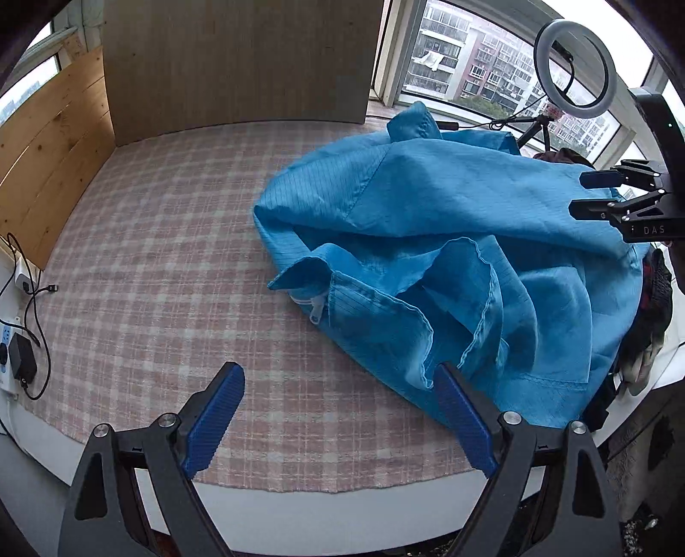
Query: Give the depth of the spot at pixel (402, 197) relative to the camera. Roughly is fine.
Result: approx. 230 mm
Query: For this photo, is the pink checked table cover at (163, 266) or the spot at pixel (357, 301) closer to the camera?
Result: the spot at pixel (357, 301)
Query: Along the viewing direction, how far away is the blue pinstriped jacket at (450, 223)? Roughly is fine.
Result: approx. 222 mm
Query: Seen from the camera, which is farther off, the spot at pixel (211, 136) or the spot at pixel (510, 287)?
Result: the spot at pixel (211, 136)
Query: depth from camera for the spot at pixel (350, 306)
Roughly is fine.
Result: approx. 173 mm
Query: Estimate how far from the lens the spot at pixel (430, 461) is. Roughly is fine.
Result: approx. 188 mm
